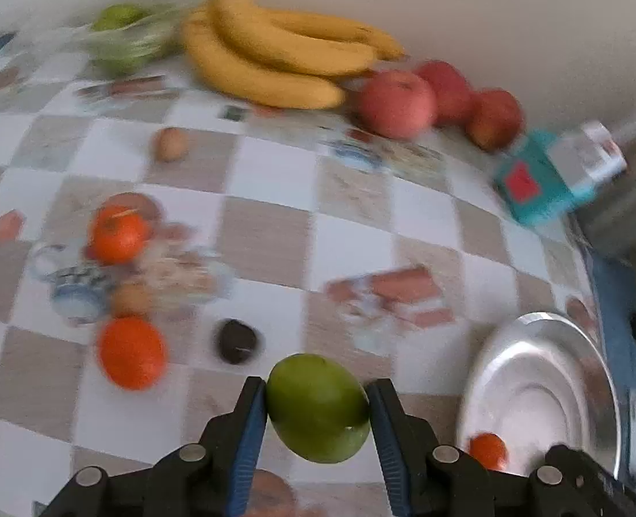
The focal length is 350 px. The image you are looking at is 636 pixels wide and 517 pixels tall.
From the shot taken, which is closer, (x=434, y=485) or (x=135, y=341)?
(x=434, y=485)

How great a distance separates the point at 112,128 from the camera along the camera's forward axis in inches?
9.78

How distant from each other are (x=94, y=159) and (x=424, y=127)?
0.959ft

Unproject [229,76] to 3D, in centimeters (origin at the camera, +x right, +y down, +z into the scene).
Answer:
(-7.8, -16.5, 28.0)

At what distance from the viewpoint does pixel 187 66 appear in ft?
1.024

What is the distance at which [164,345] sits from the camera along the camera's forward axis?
0.175m

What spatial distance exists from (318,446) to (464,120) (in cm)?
38.8

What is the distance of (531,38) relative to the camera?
33.1 centimetres

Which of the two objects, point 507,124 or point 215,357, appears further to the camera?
point 507,124

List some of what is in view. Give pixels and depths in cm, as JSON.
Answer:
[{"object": "steel bowl", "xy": [539, 366], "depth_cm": 26.7}, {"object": "green mango", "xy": [317, 408], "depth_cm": 10.5}, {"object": "teal box", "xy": [539, 182], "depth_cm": 30.7}, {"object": "small brown fruit", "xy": [169, 144], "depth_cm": 23.4}, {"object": "counter", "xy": [263, 234], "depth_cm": 24.4}]

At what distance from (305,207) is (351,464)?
0.599 feet

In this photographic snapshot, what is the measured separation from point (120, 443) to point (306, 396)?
135mm

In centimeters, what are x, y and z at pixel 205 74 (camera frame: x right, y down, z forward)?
(-10.2, -17.2, 28.3)

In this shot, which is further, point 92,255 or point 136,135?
point 136,135

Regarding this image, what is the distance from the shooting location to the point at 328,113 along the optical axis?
0.327 metres

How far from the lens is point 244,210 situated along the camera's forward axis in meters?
0.248

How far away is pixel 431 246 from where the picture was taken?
0.285m

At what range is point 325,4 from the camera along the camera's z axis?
1.100 ft
